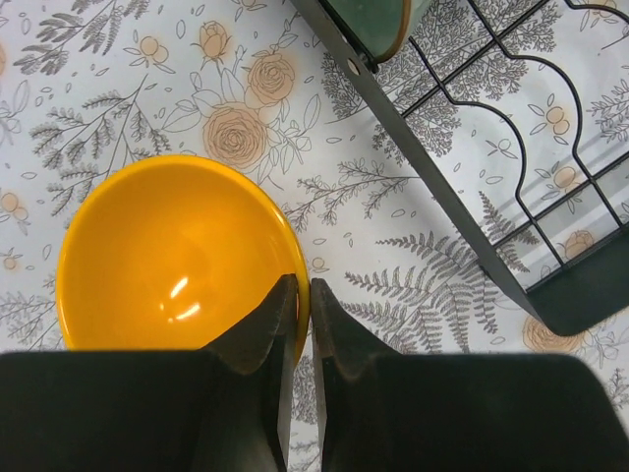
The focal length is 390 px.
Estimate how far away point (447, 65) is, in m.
0.216
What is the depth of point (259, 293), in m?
0.171
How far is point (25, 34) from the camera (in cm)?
22.6
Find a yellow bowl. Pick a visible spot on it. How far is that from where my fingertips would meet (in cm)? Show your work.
Where the fingertips would meet: pixel (303, 286), depth ~ 14.9 cm
Yellow bowl: pixel (168, 258), depth ~ 17.6 cm
Ahead = object depth - fingertip depth = 17.6 - 14.9 = 2.7 cm
Right of the fingertips ~ -6.2 cm
Down from the fingertips ~ -1.0 cm
Distance = sqrt(ahead**2 + right**2 + down**2) = sqrt(2.7**2 + (-6.2)**2 + (-1.0)**2) = 6.8 cm
